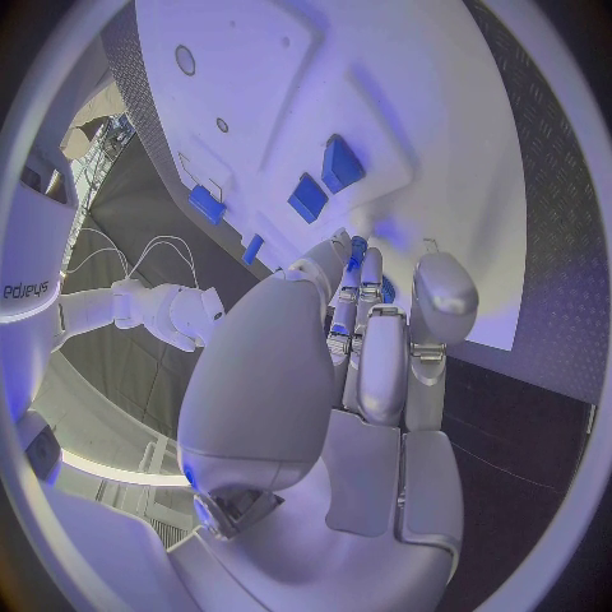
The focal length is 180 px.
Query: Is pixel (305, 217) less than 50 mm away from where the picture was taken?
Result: Nope.
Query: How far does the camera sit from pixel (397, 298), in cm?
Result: Approximately 17.9 cm.
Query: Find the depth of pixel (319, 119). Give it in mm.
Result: Approximately 68 mm.
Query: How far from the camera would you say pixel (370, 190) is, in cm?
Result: Approximately 8.8 cm.
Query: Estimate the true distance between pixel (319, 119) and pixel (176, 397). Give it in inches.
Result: Approximately 62.0 in.
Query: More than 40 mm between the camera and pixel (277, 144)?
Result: Yep.
